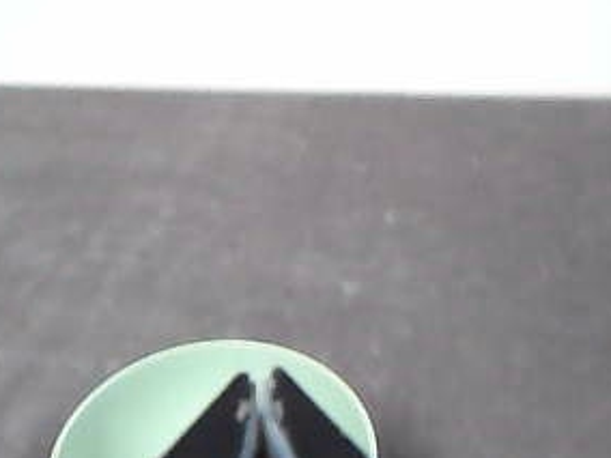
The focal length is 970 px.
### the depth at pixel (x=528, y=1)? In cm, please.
77.4 cm

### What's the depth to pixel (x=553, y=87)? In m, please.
0.814 m

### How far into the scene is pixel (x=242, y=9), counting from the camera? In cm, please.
82.1 cm

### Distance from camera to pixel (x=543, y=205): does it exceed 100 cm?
nope

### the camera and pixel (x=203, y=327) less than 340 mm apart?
nope

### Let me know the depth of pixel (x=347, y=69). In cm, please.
83.7 cm

